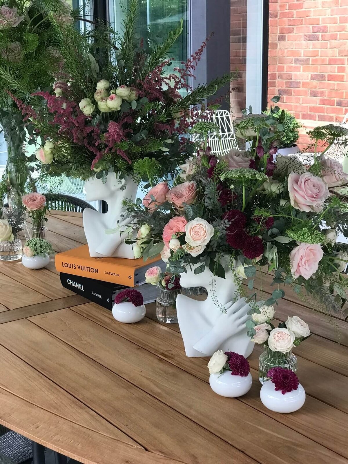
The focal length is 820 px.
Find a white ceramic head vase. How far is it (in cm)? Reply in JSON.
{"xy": [211, 316], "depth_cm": 178.2}
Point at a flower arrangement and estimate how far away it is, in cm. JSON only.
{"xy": [228, 364], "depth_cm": 162.9}
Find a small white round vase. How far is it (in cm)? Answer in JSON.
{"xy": [281, 399], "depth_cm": 157.1}
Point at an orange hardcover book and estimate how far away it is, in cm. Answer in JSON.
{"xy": [105, 267], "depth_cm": 211.6}
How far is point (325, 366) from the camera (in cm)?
176.8
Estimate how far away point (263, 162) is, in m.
1.642
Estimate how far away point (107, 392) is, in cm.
165.5
